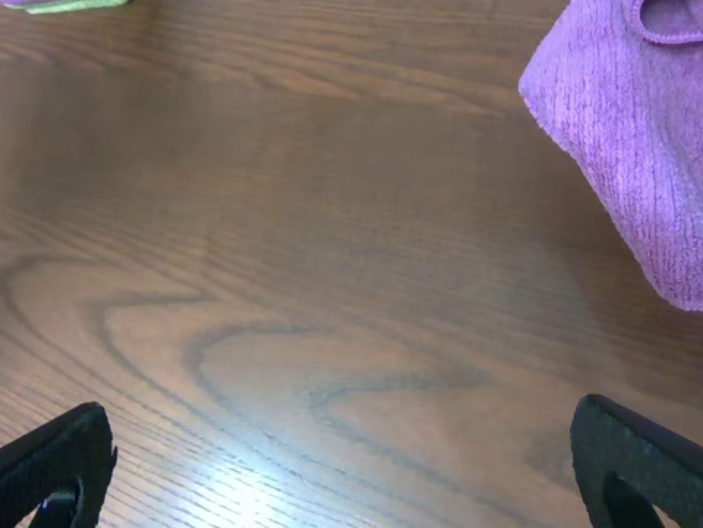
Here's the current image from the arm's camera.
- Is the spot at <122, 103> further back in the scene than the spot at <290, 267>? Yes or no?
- yes
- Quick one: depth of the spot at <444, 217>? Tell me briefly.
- Roughly 32.3 centimetres from the viewpoint.
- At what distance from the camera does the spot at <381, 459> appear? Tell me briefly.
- Around 28.5 centimetres.
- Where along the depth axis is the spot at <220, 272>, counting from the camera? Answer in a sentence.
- That's 34.9 centimetres.
